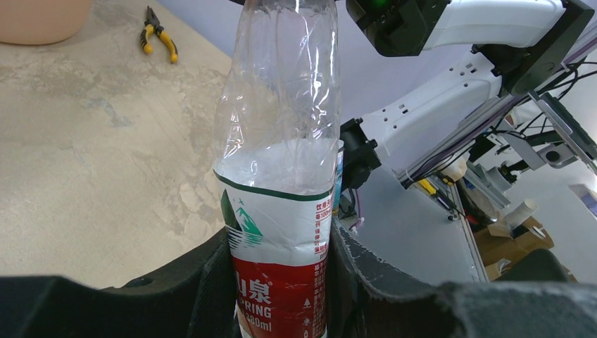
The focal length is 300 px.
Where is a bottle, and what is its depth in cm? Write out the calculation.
Position in the image: (277, 129)
Edge pixels: (213, 167), (335, 169)
Apparent span = sqrt((335 - 213)^2 + (169 - 167)^2) = 122 px
Actual span: about 4.1 cm
Distance from the camera = focal length * actual span / apparent span = 300 * 4.1 / 122 = 10.1 cm
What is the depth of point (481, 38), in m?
0.341
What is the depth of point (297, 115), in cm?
9.9
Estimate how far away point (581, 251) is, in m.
2.039
